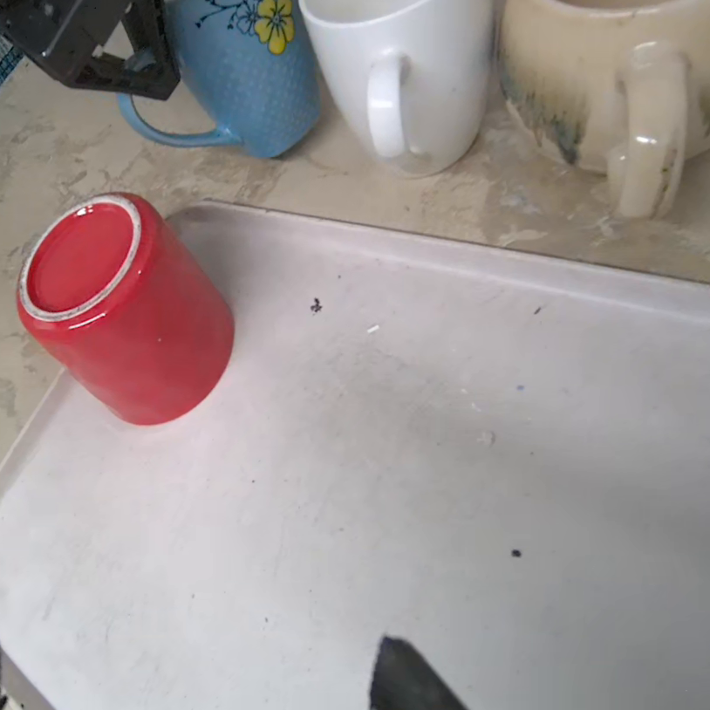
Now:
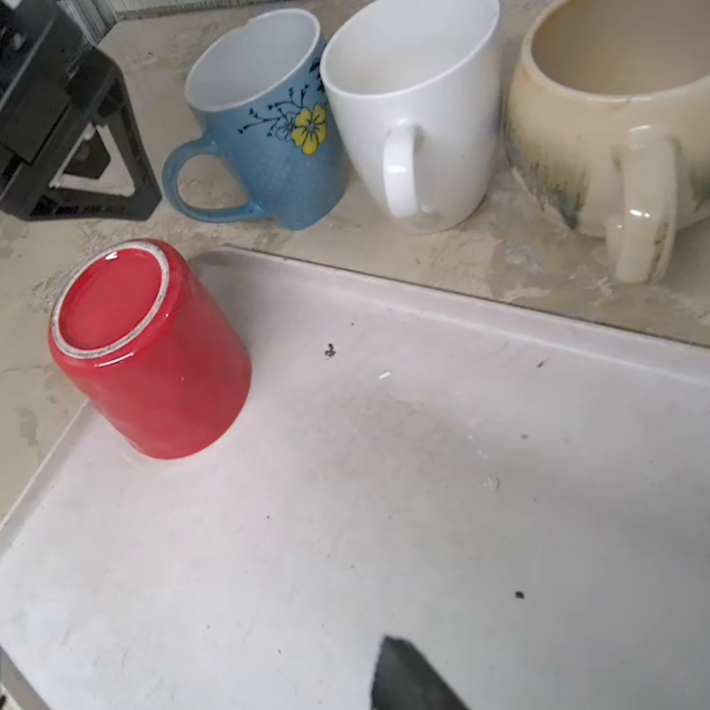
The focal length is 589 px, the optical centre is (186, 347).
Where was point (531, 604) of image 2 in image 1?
[527, 563]
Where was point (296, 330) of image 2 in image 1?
[281, 285]
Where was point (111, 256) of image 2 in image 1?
[80, 212]
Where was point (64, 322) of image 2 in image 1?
[32, 283]
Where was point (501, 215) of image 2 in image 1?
[495, 154]
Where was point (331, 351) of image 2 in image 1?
[317, 306]
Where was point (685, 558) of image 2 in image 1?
[691, 509]
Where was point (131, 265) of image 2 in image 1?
[101, 221]
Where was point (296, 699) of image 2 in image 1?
[283, 668]
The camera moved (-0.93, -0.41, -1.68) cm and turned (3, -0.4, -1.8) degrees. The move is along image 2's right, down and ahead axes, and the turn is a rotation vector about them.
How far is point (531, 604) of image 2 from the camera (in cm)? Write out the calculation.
In image 1: (527, 563)
Lens distortion: small, but non-square pixels can throw off triangulation
Depth ≈ 22.4 cm
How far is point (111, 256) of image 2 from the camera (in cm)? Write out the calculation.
In image 1: (80, 212)
Lens distortion: small, but non-square pixels can throw off triangulation
Depth ≈ 32.2 cm
